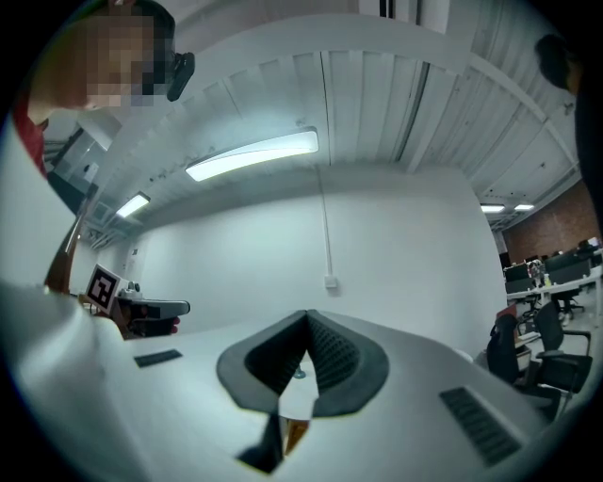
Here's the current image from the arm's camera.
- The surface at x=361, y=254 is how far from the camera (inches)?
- 45.4 in.
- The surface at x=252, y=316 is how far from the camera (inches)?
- 44.1 in.
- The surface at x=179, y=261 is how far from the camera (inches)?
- 59.2 in.
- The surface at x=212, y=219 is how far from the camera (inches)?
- 63.8 in.
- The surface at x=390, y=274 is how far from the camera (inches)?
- 41.3 in.
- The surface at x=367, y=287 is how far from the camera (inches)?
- 41.3 in.
